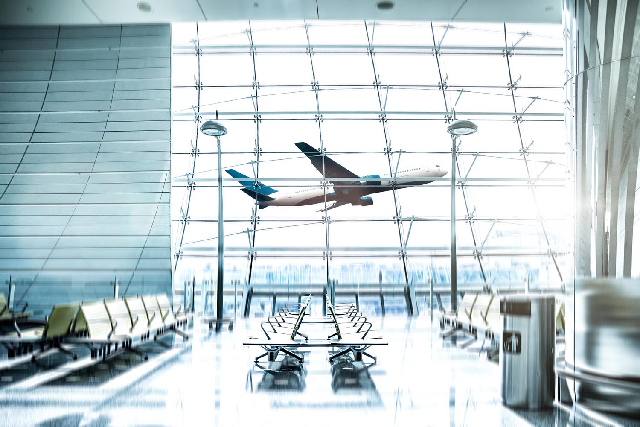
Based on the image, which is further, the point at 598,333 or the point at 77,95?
the point at 77,95

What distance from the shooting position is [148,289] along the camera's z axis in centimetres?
1154

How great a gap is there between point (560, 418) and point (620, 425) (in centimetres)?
40

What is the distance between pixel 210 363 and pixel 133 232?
23.2 feet

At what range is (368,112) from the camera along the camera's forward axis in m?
12.8

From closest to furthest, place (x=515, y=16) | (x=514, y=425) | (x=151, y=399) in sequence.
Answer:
(x=514, y=425) < (x=151, y=399) < (x=515, y=16)

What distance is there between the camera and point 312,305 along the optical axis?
37.5 ft

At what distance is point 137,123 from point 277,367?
30.1ft

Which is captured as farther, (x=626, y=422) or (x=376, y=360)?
(x=376, y=360)

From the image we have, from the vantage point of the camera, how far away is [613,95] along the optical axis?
4.23 meters

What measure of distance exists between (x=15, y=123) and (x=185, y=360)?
1044cm

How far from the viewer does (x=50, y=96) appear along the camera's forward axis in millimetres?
12898

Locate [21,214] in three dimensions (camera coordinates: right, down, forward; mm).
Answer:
(-7665, 38, 11977)

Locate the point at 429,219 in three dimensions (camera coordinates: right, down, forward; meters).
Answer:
(2.92, 0.15, 12.41)

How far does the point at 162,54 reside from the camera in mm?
12750

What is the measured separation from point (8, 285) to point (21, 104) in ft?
18.2

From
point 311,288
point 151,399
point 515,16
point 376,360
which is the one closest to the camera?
point 151,399

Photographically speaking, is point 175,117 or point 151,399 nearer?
point 151,399

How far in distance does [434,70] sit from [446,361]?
31.9 feet

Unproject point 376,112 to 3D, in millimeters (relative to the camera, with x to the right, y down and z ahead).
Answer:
(1544, -2776, 12812)

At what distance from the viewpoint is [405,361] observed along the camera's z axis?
5.89 meters

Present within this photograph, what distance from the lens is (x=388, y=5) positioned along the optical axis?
8828mm

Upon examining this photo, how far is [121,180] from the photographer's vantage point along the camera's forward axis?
12141 millimetres
